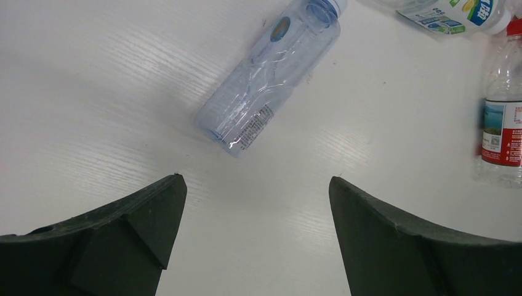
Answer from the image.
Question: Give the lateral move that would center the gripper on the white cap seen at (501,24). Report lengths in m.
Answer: 0.280 m to the right.

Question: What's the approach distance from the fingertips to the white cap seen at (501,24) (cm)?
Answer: Approximately 23.2 cm.

